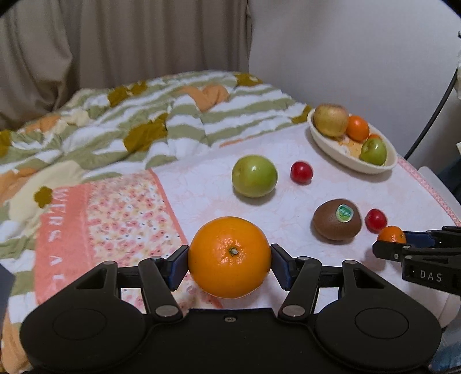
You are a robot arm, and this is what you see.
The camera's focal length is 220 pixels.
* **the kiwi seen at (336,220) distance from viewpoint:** 0.215m.
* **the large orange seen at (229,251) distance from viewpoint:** 0.126m.
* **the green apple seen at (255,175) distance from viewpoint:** 0.243m.
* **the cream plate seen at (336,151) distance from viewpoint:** 0.307m.
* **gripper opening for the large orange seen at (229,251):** 0.052m.
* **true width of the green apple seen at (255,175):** 0.056m.
